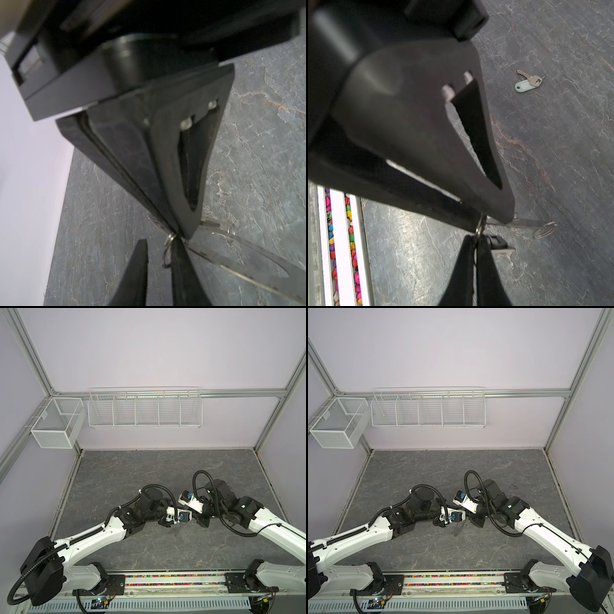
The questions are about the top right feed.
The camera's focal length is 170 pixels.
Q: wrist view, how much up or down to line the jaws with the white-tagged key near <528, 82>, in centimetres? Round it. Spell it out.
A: Up four centimetres.
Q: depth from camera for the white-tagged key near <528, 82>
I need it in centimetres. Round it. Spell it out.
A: Thirty-four centimetres.
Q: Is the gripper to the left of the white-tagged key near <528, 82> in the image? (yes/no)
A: Yes.
